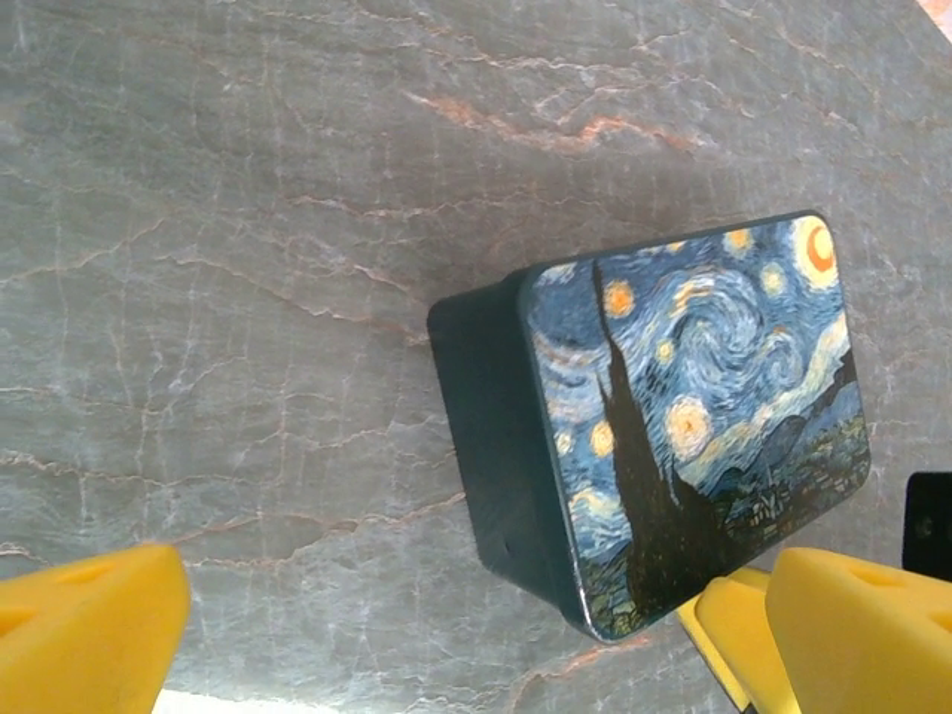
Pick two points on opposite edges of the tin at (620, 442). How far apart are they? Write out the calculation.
Real span ≈ 18.2 cm
Opposite edges: (462, 478), (859, 390)
Span in pixels = √((859 − 462)² + (478 − 390)²) = 407 px
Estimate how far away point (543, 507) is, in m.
0.193
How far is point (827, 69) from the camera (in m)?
0.396
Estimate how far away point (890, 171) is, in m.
0.429
